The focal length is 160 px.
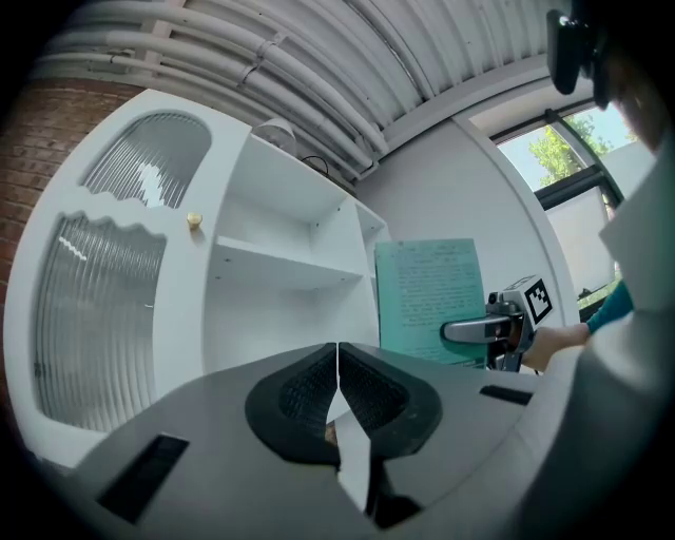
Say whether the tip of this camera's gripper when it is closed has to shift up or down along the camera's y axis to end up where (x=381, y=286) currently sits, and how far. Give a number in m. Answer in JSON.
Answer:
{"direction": "up", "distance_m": 0.028}

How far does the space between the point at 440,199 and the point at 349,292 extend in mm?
902

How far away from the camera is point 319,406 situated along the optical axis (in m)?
0.076

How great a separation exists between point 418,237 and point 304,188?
787 mm

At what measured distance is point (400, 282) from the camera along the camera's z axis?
22.1cm

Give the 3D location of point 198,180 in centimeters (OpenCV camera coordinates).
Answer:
(-21.1, -13.6, 18.1)

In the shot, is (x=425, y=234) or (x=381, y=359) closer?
(x=381, y=359)

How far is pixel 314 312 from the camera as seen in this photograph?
0.577 meters

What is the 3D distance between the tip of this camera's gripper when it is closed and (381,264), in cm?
15.0

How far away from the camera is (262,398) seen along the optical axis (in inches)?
1.75

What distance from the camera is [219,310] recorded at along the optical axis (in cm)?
35.3

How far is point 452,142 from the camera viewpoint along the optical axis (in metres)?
0.810

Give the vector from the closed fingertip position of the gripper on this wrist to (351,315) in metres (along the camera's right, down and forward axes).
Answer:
(0.040, 0.092, 0.366)

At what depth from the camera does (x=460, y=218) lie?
2.559 feet

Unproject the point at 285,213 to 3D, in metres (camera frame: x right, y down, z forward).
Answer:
(-0.208, -0.227, 0.616)

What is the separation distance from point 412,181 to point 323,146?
0.683 m

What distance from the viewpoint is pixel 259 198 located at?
1.689 feet

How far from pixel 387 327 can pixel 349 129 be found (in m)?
1.516

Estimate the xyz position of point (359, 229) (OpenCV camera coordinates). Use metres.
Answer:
(0.079, -0.135, 0.533)

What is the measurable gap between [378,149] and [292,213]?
32.61 inches

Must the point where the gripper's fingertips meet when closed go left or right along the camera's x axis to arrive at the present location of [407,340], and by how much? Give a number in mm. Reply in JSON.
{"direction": "right", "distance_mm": 91}

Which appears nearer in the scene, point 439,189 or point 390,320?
point 390,320

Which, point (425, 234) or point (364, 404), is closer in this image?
point (364, 404)

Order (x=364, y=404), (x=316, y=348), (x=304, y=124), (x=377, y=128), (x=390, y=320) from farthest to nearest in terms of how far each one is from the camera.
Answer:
(x=377, y=128)
(x=304, y=124)
(x=390, y=320)
(x=316, y=348)
(x=364, y=404)

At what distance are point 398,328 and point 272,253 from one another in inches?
9.22

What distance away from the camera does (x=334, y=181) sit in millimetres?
1196

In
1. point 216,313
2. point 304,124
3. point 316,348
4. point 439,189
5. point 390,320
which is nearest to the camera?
point 316,348
